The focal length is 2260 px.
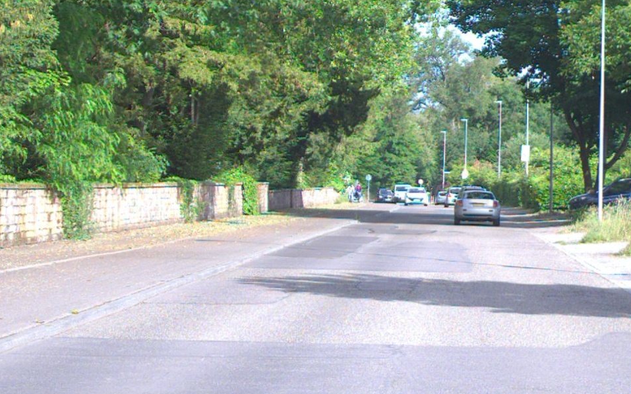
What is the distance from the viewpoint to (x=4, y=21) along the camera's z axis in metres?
29.6

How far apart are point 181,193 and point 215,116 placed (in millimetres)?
12950

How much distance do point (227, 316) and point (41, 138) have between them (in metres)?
22.9

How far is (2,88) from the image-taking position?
1272 inches

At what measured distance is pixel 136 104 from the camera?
57.5 metres

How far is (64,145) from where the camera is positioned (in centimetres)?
5131

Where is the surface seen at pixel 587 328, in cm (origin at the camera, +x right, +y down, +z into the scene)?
(267, 128, 2206)

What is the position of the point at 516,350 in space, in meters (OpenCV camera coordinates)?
(1.71, 1.29, 19.15)

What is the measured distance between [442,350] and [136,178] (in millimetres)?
37710

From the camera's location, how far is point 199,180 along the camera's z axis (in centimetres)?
6979

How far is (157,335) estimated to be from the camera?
20.0m

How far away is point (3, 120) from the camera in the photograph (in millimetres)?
36379

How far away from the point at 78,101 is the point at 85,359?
92.6 feet

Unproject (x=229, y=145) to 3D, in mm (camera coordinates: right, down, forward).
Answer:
(-2968, -1781, 78549)

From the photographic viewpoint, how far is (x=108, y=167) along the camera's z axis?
51.9m

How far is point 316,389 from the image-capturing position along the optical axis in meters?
15.3
